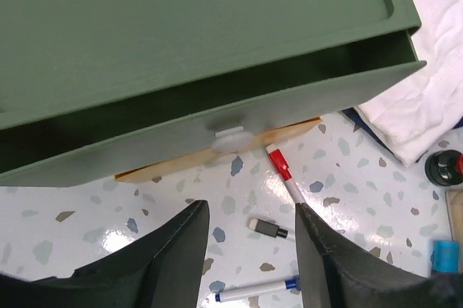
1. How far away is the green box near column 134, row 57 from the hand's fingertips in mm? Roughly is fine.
About 81mm.
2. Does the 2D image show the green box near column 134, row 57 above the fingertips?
Yes.
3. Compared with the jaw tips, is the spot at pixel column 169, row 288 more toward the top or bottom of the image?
Bottom.
